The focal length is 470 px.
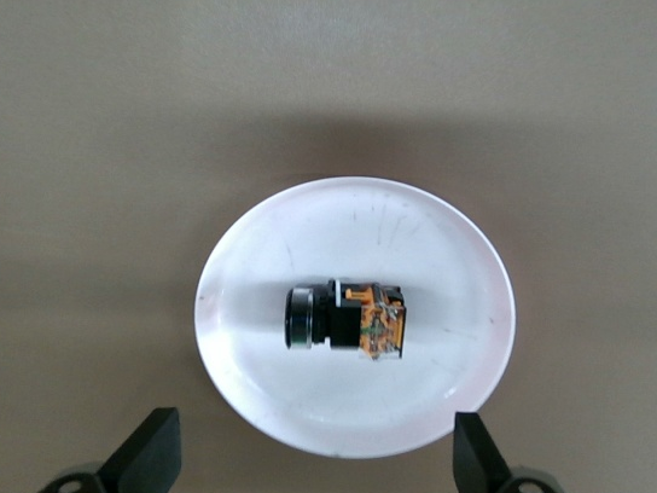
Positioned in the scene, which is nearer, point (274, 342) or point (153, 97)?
point (153, 97)

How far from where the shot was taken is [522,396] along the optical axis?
303 millimetres

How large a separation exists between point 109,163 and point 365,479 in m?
0.271

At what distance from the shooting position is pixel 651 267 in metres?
0.266

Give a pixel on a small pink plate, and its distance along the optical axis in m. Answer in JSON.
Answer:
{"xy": [432, 250], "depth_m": 0.270}

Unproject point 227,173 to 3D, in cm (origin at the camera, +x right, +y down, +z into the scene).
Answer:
(-5.6, -4.1, 26.5)

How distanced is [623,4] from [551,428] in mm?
260

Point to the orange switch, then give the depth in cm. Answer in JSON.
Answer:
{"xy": [342, 318], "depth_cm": 25.6}

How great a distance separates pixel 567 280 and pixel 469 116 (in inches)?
4.58

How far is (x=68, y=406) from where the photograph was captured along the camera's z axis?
0.329 m

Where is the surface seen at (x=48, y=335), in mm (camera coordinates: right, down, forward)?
(-181, 58, 310)

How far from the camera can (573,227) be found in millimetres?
262

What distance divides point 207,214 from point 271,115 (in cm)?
6.8

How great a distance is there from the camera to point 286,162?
26.1 cm

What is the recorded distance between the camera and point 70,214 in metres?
0.280

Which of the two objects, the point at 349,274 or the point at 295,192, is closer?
the point at 295,192

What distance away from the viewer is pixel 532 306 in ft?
0.919

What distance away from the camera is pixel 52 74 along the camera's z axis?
0.830 feet
